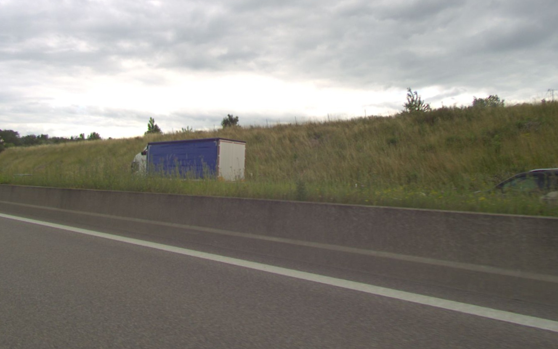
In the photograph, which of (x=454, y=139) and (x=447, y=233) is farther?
(x=454, y=139)

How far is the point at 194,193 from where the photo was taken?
8881 mm

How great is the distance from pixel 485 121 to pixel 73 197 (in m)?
36.6

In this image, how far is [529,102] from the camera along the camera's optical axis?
3804 cm

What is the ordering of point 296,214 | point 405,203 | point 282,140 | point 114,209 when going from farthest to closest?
point 282,140 → point 114,209 → point 296,214 → point 405,203

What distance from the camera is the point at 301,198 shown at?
725cm

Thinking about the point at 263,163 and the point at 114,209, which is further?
the point at 263,163

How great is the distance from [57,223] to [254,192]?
6466 millimetres

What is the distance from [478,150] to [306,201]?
32.5m

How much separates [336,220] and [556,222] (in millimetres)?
2664

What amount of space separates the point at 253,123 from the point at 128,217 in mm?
50191

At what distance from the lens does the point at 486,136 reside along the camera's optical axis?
1417 inches

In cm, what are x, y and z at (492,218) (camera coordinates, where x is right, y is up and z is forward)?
(249, -50, 508)

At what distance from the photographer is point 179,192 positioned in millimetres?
9634

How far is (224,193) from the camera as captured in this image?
8.72 metres

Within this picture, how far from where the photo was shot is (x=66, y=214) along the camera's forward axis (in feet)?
38.2

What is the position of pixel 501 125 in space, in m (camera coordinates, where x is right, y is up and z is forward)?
(18.98, 4.11, 36.93)

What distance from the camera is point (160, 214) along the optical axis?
29.4 ft

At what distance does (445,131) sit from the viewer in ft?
129

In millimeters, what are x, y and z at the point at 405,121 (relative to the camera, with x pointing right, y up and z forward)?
(12960, 5351, 44017)

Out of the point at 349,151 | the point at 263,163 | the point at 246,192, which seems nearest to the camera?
the point at 246,192

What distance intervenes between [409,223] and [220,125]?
70956mm

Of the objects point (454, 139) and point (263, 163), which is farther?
point (454, 139)
